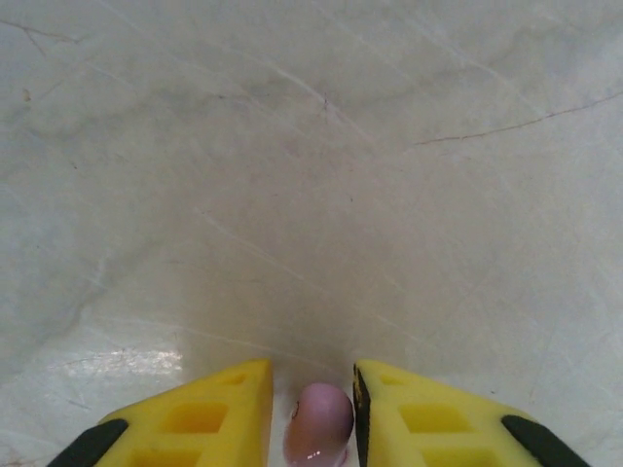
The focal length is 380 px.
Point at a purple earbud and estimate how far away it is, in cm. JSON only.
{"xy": [318, 425], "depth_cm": 8.3}
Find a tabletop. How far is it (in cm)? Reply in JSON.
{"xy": [311, 146], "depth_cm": 8.1}
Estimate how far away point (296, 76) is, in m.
0.08
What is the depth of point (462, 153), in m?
0.08
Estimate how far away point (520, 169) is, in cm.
8.6
